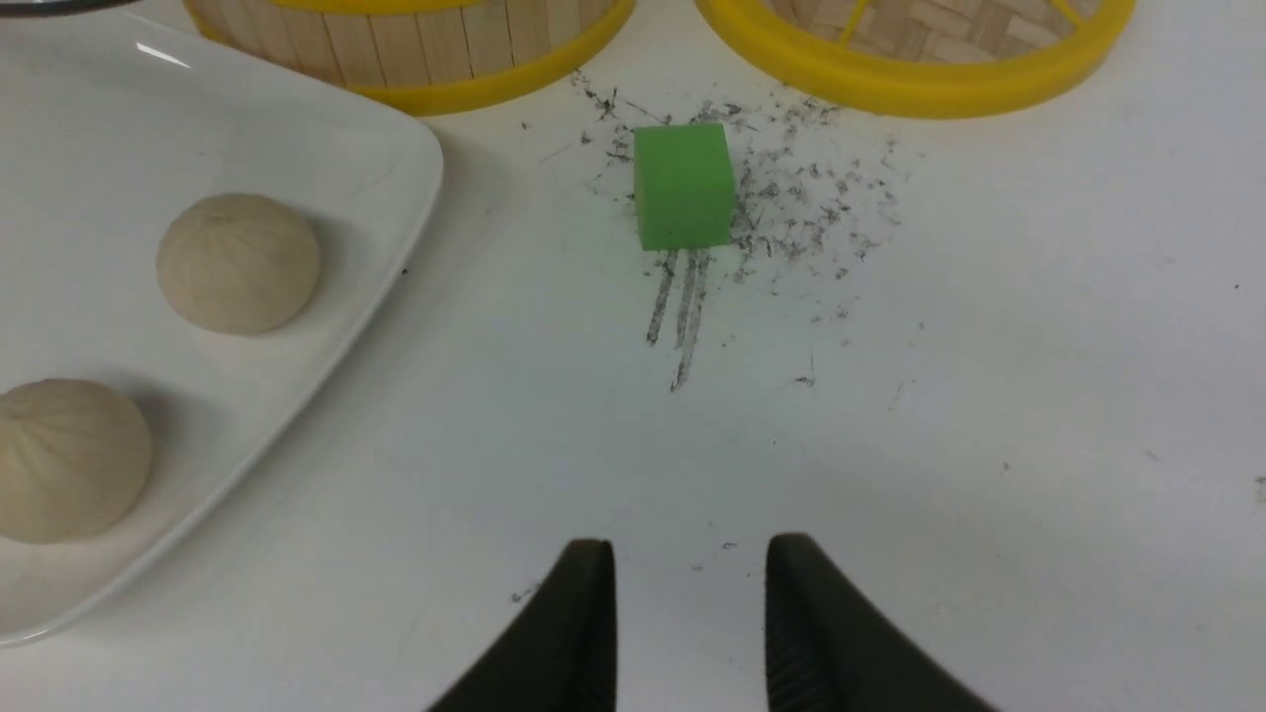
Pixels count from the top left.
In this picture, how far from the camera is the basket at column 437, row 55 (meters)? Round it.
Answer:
0.37 meters
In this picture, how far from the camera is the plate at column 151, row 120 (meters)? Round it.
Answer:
0.38 meters
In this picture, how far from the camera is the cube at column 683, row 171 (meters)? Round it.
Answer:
0.33 meters
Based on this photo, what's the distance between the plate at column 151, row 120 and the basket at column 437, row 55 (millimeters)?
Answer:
124 millimeters
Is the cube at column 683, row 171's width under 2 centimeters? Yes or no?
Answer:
No
